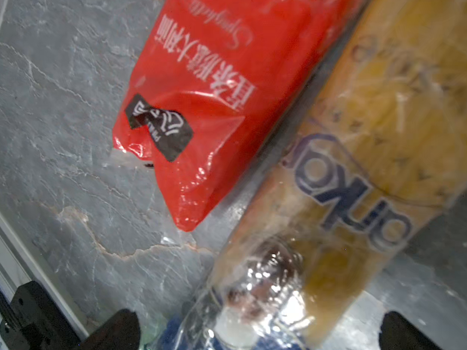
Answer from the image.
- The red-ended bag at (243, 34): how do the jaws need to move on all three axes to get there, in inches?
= left 0.2; up 3.6; forward 2.0
